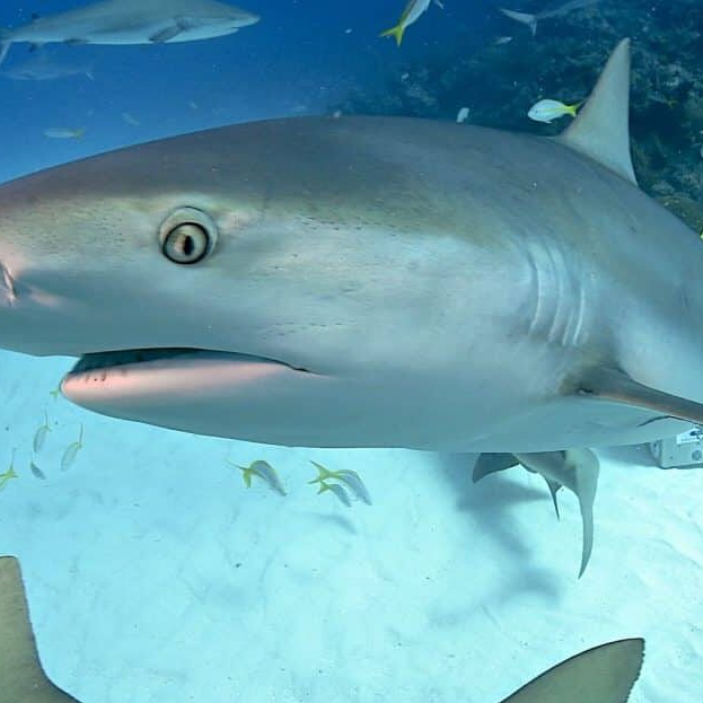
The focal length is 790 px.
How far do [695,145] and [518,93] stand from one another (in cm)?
369

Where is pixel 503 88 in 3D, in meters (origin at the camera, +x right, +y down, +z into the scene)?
(2.57, -4.32, 14.28)

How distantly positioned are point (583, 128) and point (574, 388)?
4.79 feet

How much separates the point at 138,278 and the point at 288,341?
0.96 ft

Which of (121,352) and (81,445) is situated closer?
(121,352)

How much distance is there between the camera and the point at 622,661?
1827 millimetres

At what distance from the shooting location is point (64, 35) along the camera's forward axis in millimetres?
8857

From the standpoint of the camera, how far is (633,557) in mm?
4580

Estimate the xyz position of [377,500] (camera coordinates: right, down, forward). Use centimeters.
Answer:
(18, 104, 537)

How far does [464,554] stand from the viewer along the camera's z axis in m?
4.73

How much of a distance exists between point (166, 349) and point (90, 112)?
36.4 meters

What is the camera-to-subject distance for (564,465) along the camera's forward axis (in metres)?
3.89

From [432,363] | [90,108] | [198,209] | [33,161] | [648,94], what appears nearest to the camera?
[198,209]

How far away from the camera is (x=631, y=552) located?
15.2 feet

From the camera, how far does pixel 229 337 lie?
1437 mm

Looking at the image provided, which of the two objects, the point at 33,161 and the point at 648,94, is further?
the point at 33,161

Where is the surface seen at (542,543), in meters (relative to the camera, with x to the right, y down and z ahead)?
(1.16, 1.18, 4.72)

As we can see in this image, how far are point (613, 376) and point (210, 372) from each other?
1051 millimetres

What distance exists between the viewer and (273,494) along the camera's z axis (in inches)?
220

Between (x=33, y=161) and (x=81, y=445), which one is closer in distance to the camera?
(x=81, y=445)

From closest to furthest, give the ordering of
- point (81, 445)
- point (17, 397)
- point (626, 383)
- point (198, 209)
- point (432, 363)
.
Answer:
point (198, 209) < point (432, 363) < point (626, 383) < point (81, 445) < point (17, 397)

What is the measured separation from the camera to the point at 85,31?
28.5ft

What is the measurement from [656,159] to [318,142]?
9031mm
